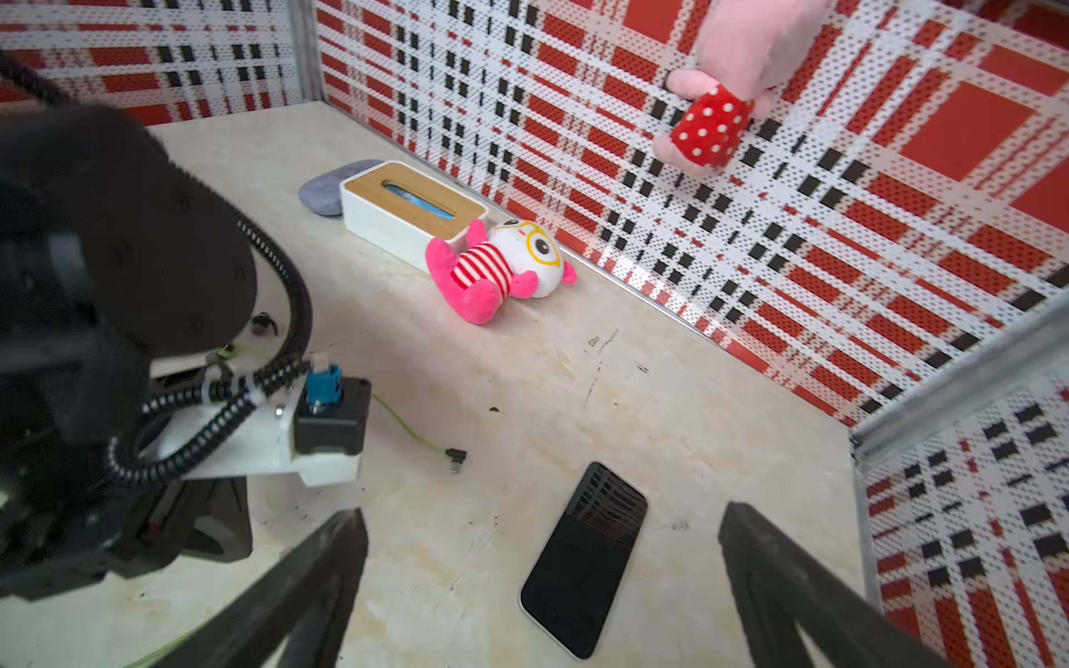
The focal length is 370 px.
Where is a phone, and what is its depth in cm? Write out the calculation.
Pixel: (573, 580)
Edge pixels: (550, 633), (630, 485)
Apparent span = √((630 − 550)² + (633 − 485)²) = 168 px
Actual span ≈ 14.6 cm
Depth = focal length × actual span / apparent span = 370 × 14.6 / 168 = 32.2 cm
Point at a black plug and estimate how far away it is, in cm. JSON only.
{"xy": [458, 455], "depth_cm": 36.8}
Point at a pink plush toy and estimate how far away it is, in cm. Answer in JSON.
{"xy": [755, 35], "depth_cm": 35.8}
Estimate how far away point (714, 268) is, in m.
0.600
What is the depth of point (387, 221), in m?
0.502
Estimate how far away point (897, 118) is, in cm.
41.0
